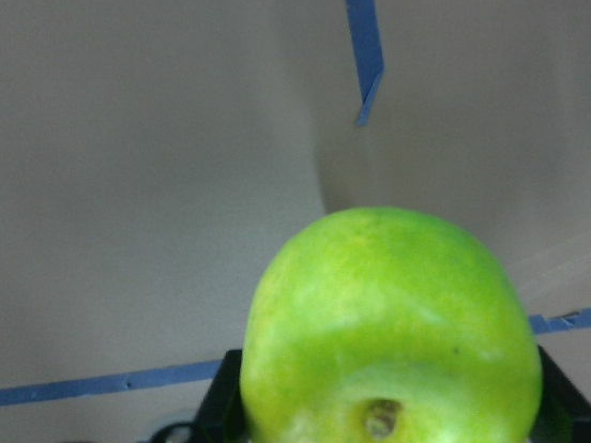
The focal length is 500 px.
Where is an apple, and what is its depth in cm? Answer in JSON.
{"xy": [389, 333], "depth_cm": 12.0}
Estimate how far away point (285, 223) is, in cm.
20.1
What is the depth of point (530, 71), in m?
0.18
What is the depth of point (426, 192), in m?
0.19
